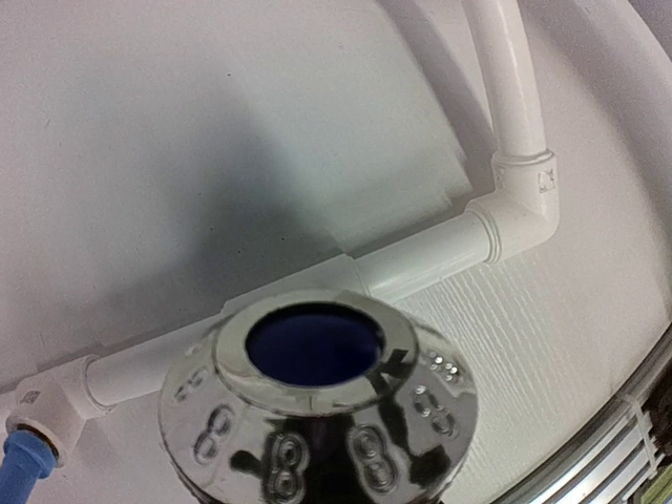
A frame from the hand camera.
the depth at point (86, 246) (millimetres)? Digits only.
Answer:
176
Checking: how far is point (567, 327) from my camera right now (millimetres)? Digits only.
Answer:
179
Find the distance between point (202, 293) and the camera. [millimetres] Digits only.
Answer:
176
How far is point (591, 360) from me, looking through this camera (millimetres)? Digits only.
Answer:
178
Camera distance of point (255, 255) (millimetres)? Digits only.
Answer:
178
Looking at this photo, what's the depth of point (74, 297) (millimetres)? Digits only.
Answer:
174
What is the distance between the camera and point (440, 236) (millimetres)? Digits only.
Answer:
158
